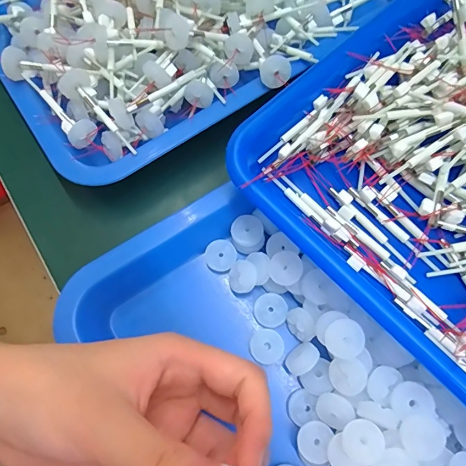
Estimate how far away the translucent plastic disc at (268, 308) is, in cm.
24.9
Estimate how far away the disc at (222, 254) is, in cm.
26.2
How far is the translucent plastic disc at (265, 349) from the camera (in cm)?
24.2
